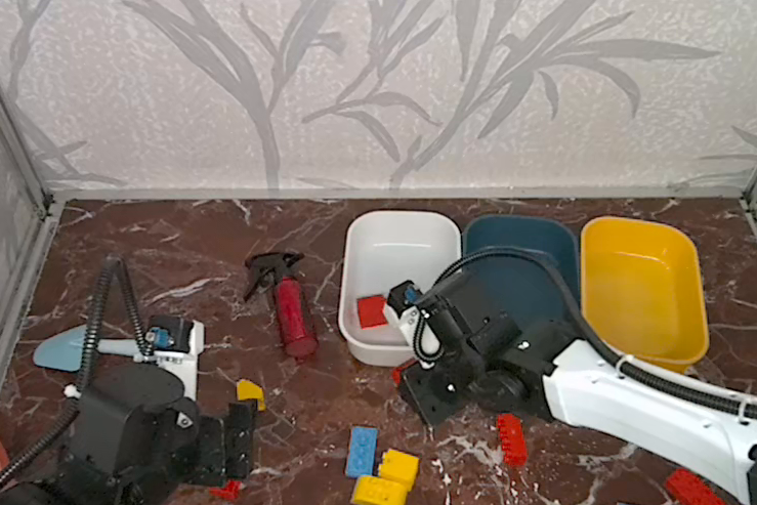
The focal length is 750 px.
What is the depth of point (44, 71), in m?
1.088
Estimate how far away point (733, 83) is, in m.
1.119
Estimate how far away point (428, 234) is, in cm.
110.3
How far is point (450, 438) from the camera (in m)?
0.960
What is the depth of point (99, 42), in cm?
105.5
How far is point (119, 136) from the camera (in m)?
1.188
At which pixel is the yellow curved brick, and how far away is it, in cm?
(382, 494), 89.2 cm
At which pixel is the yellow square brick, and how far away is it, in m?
(395, 463), 0.911 m
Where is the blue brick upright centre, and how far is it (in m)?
(362, 448), 0.950 m
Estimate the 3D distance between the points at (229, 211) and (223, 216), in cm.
1.4
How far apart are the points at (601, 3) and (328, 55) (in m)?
0.382
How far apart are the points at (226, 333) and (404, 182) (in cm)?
40.5
